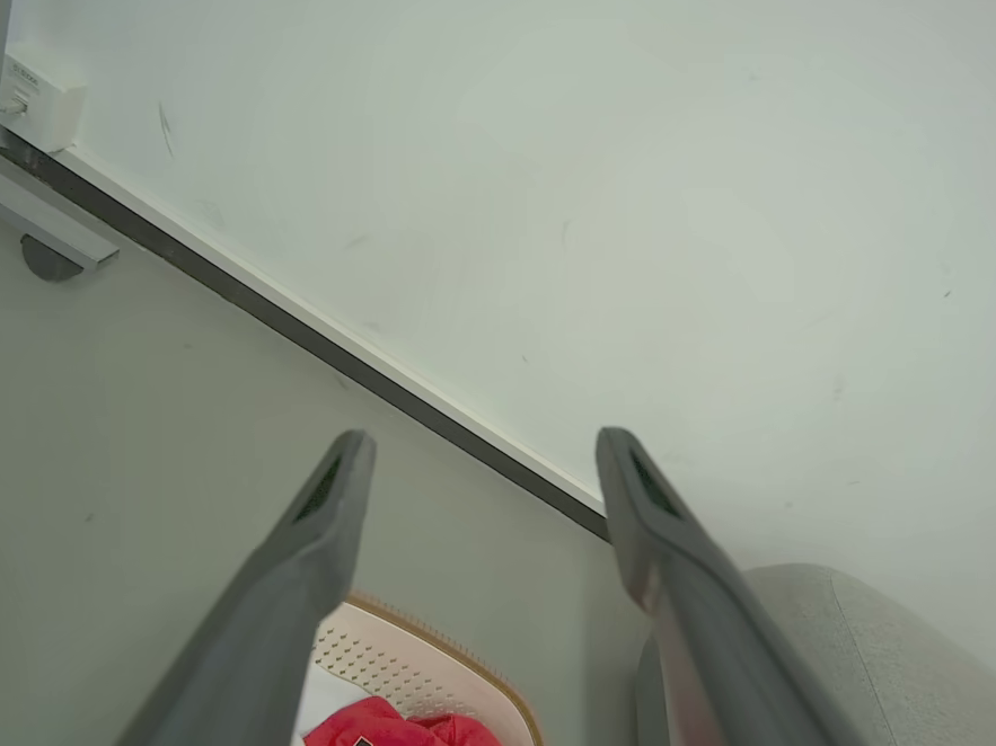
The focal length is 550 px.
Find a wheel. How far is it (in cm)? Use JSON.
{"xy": [47, 263], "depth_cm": 62.3}
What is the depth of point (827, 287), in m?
0.66
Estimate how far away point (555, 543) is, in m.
0.88
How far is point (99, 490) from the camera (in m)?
0.53
